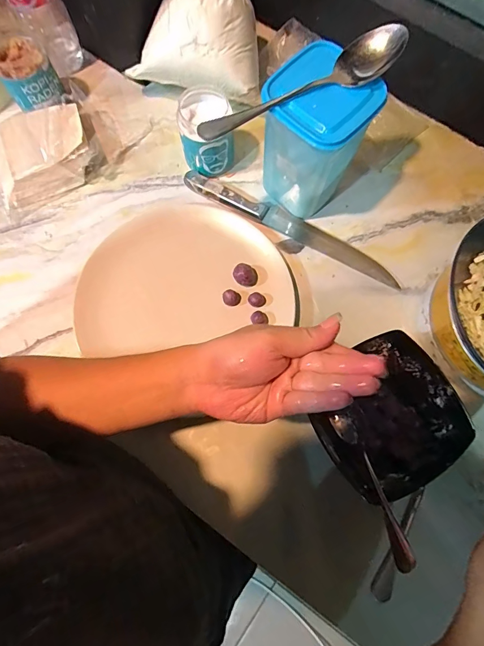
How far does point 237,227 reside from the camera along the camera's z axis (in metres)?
0.463

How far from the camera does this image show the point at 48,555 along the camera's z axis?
202mm

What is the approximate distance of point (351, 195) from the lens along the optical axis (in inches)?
19.49

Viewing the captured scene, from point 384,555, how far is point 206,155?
491 millimetres

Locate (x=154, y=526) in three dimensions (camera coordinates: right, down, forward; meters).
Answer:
(-0.073, 0.169, 0.311)

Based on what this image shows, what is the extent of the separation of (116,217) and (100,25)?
274 mm

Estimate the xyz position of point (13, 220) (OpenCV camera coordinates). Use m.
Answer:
(-0.291, -0.131, 0.480)

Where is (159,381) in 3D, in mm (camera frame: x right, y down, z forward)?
(-65, 47, 299)

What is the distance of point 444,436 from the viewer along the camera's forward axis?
15.50 inches

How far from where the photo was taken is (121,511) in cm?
28.3

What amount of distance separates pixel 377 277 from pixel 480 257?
11.5 centimetres

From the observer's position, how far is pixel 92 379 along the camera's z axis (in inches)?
12.22

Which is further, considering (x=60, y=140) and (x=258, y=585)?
(x=258, y=585)

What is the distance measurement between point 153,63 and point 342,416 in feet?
1.593

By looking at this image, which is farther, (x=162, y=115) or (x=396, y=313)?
(x=162, y=115)

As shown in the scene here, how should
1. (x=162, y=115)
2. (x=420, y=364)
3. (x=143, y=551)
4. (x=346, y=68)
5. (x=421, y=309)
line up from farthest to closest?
(x=162, y=115), (x=421, y=309), (x=420, y=364), (x=346, y=68), (x=143, y=551)

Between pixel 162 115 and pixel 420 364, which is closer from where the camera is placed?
pixel 420 364

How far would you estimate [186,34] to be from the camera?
43.8 cm

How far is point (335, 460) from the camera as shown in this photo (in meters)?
0.380

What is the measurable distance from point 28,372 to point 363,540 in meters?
0.377

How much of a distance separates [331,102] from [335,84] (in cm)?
1.9

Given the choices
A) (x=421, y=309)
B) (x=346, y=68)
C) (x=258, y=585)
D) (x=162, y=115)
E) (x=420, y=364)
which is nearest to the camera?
(x=346, y=68)

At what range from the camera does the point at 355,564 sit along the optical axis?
15.42 inches
